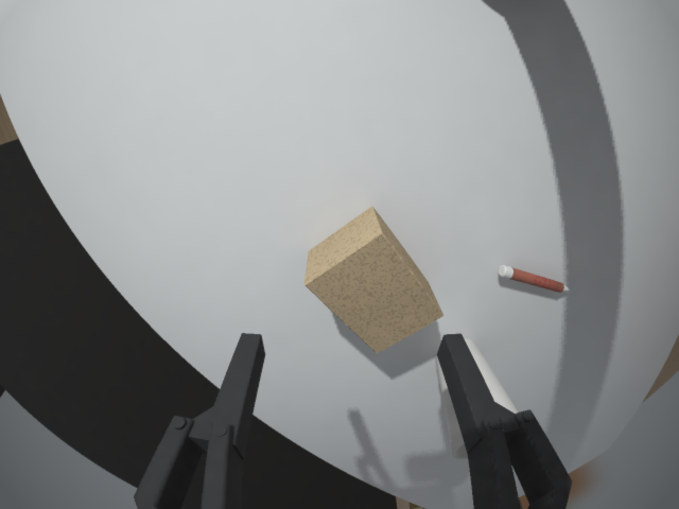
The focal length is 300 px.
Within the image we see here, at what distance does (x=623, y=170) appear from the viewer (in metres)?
0.181

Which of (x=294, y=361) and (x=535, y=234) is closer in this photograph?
(x=535, y=234)

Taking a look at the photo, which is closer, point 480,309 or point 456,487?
point 480,309

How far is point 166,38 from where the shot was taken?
13.6 cm

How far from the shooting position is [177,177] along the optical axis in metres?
0.184

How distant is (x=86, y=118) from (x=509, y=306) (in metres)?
0.403

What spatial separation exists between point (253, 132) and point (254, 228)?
0.068m

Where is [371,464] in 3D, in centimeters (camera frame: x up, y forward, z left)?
(-36.1, 41.9, -5.5)

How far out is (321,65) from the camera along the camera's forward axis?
15.4cm

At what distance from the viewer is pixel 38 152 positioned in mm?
159

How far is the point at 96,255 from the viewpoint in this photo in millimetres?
212

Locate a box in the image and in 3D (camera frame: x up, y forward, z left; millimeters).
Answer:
(371,282), at (-17, 178, -19)

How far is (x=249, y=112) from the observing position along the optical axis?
0.547ft

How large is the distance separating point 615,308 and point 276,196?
0.426 metres

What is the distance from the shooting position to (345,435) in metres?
0.355

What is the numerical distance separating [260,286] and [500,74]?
23.7cm

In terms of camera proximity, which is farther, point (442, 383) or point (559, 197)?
point (442, 383)

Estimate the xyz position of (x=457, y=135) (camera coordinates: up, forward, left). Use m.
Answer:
(0.079, 0.176, -0.078)

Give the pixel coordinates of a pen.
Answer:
(532, 279)
